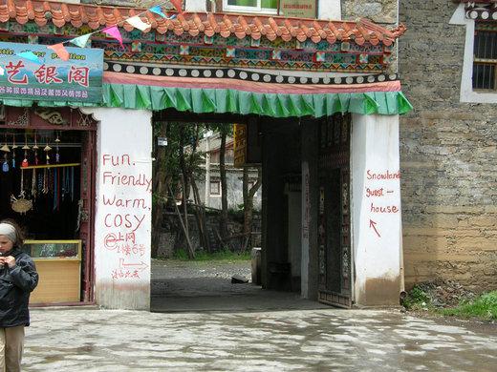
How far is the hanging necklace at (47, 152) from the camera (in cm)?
1332.0
